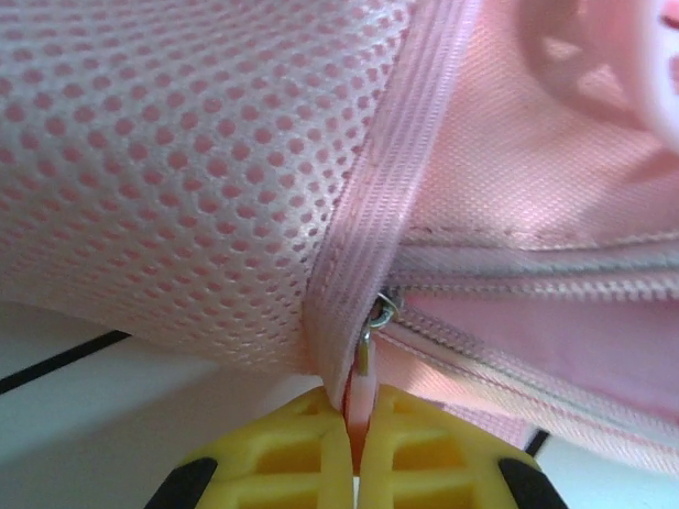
- distance camera to the surface at <456, 375>: 0.102 m
- camera range to the surface at <375, 176>: 0.071 m
- camera proximity the surface at <52, 51> vs the surface at <112, 447>: the surface at <52, 51>
- distance camera to the surface at <253, 318>: 0.079 m
- camera depth of the surface at <54, 483>: 0.093 m
